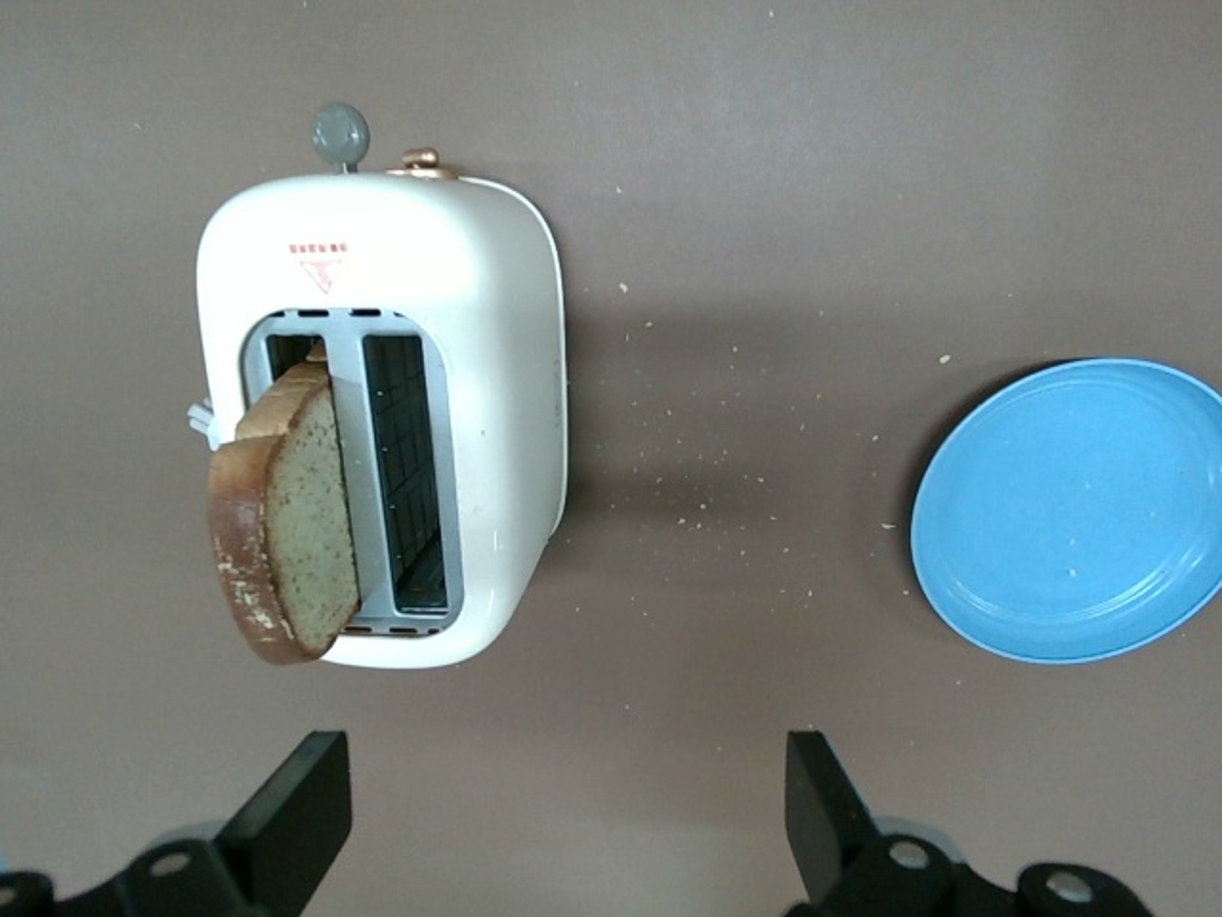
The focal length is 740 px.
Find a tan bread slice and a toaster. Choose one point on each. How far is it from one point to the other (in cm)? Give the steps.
Tan bread slice: at (281, 533), depth ≈ 26.4 cm
Toaster: at (422, 268), depth ≈ 28.8 cm
Gap across the image ≈ 11.1 cm
Depth gap = 28.8 - 26.4 = 2.4 cm
Straight-line distance = √(gap across the image² + depth gap²) = √(11.1² + 2.4²) = 11.4 cm
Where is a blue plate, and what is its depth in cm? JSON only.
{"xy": [1066, 514], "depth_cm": 46.1}
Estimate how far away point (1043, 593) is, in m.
0.48
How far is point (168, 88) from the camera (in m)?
0.43
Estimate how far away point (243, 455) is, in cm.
25.7
